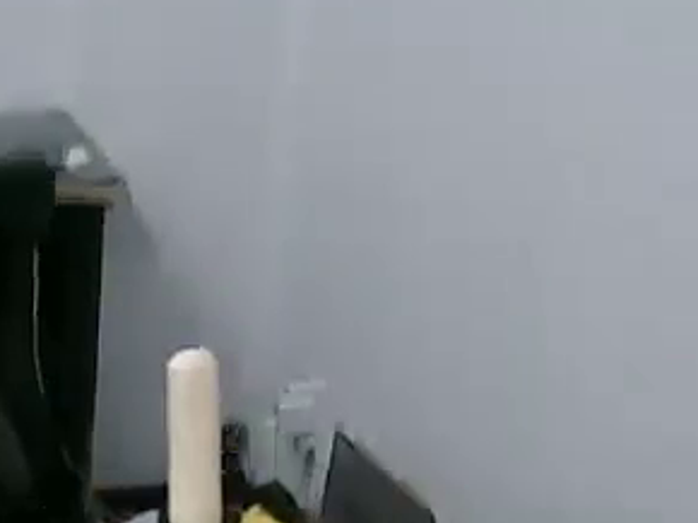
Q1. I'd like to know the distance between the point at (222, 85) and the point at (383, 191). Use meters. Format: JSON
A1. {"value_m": 0.44}

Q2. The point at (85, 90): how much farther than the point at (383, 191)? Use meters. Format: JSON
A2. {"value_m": 0.31}

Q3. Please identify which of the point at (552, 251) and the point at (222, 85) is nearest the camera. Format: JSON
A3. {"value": "point at (552, 251)"}

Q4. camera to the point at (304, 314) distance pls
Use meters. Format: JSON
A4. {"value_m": 1.67}

